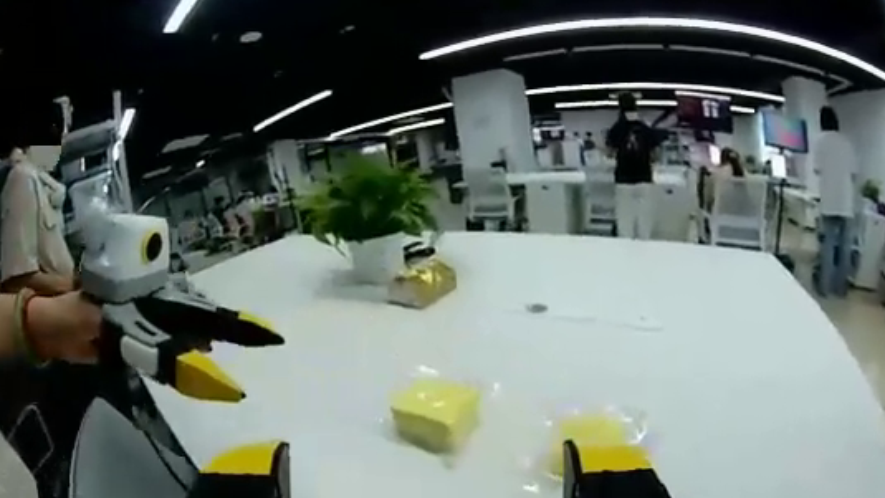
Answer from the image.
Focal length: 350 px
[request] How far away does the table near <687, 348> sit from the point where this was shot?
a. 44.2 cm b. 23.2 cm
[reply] a. 44.2 cm
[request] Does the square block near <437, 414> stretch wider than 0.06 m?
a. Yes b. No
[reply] a. Yes
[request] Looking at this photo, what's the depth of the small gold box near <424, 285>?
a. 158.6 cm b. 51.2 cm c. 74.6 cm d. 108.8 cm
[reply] c. 74.6 cm
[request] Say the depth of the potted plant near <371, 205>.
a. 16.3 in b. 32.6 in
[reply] b. 32.6 in
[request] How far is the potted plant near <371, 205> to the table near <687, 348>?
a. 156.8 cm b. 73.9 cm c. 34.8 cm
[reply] b. 73.9 cm
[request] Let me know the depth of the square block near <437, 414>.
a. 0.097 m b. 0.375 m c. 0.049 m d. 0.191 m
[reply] b. 0.375 m
